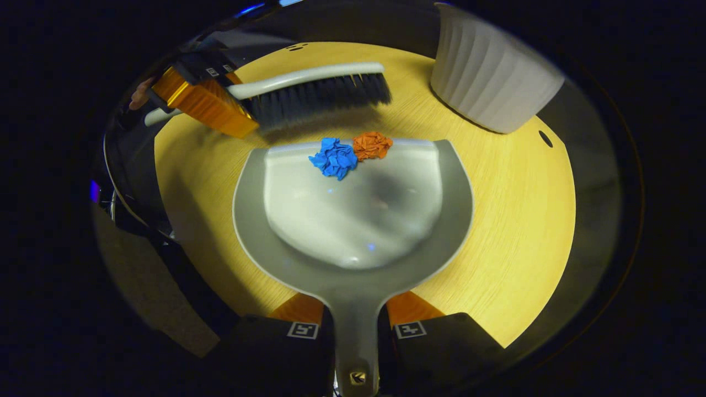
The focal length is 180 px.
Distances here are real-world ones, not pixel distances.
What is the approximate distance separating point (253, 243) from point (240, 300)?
11.0 centimetres

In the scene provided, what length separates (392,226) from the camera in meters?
0.16

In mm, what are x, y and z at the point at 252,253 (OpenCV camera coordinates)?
(-78, 45, 115)

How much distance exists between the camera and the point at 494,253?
14.4cm

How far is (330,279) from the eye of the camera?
0.13m

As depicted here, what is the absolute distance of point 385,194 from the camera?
17.0cm

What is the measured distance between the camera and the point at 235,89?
0.10 m

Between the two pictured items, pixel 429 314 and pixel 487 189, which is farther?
pixel 487 189

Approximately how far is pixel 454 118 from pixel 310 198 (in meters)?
0.25

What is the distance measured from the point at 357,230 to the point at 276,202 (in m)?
0.09

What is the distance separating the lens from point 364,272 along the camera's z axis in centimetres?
13.9

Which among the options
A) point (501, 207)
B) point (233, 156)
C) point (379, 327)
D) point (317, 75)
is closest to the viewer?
point (379, 327)

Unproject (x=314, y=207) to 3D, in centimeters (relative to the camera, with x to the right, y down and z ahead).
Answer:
(-3.9, 0.4, 17.1)

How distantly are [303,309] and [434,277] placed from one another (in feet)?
0.41

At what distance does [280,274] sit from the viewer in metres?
0.12

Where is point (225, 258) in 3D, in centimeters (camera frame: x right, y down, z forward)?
(-15.8, 7.8, 16.5)

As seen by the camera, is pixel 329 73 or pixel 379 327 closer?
pixel 379 327

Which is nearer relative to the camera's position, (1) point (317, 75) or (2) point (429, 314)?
(2) point (429, 314)

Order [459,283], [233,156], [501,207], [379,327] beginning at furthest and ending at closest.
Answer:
[233,156] → [501,207] → [459,283] → [379,327]

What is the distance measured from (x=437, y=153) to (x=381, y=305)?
17.4 cm

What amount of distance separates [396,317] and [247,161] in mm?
195

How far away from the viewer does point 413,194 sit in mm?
167

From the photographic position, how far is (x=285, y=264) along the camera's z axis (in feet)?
0.43
